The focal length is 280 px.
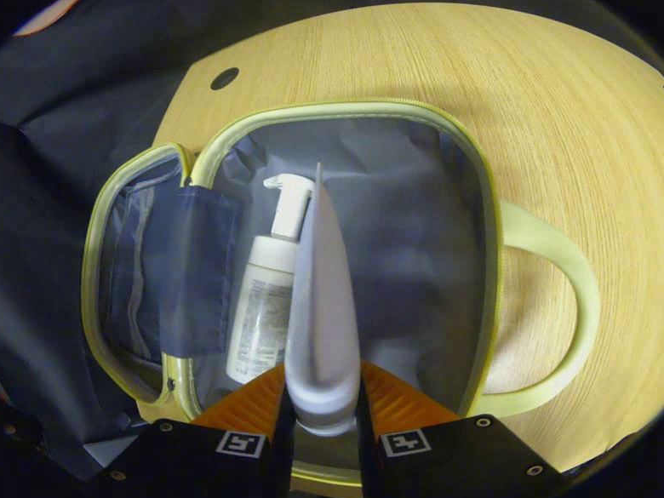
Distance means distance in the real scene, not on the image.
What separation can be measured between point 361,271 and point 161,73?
1.804 feet

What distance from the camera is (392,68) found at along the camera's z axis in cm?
23.0

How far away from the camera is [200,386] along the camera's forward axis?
0.19 metres

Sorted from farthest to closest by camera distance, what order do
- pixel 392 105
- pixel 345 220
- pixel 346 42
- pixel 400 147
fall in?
pixel 346 42, pixel 345 220, pixel 400 147, pixel 392 105

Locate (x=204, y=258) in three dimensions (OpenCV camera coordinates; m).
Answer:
(-0.102, 0.009, 0.203)

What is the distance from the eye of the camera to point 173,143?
21.8 centimetres

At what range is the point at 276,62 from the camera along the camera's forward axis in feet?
0.93

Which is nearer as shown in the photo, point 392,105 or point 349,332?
point 349,332

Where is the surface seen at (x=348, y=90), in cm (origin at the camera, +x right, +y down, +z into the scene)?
(2.0, -19.0, 24.6)

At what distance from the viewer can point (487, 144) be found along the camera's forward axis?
0.646 feet

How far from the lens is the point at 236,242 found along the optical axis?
233mm

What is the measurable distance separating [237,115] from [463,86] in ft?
0.88

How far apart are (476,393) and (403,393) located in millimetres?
46

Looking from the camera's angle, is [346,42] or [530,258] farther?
[346,42]

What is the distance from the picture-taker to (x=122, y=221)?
28.0 centimetres

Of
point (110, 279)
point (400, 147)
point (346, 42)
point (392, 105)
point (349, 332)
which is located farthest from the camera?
point (110, 279)

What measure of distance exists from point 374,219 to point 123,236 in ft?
1.03

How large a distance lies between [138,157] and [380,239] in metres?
0.29

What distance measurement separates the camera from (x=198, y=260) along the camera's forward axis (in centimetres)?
19.7

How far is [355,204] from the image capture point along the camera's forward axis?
0.21 m

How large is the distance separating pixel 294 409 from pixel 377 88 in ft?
1.00

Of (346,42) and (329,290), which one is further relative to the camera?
(346,42)

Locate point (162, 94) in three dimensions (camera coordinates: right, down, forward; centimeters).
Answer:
(-33.7, -35.3, 38.5)
